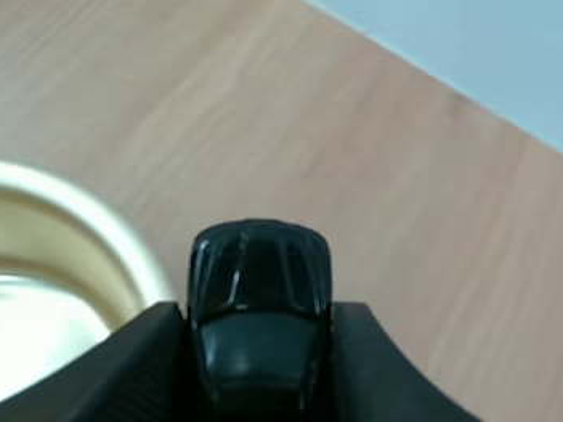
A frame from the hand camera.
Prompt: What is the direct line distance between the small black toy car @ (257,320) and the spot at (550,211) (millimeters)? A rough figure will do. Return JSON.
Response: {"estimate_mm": 286}

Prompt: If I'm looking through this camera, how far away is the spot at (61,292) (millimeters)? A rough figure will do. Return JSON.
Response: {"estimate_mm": 260}

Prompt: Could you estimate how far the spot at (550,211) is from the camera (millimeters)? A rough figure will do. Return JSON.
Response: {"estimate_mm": 343}

